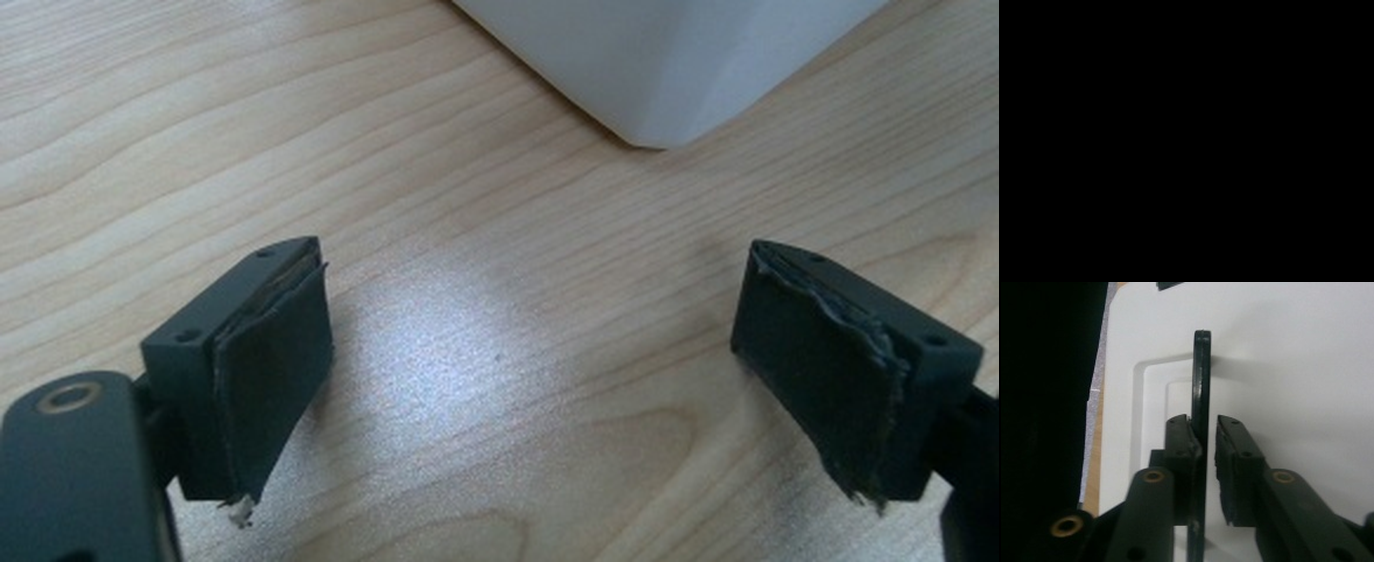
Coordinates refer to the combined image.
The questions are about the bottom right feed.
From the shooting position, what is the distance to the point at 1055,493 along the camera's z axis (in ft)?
3.415

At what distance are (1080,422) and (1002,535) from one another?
0.504m

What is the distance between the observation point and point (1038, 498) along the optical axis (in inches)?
38.93

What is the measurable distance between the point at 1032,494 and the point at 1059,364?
0.526 metres

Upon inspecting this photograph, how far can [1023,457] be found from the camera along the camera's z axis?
93.6 centimetres

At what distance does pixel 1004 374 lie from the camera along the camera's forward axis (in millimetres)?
844

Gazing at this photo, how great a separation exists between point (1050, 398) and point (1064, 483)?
1.214 ft

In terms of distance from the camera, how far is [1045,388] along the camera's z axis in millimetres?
957

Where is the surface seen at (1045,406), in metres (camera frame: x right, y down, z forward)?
(-0.558, -0.062, 0.974)

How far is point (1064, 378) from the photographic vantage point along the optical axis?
1001 mm

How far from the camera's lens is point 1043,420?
0.976m

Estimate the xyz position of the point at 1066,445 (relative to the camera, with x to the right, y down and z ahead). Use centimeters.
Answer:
(-51.9, 10.3, 106.7)

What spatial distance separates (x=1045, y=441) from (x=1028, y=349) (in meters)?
0.358

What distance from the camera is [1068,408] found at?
104.4cm
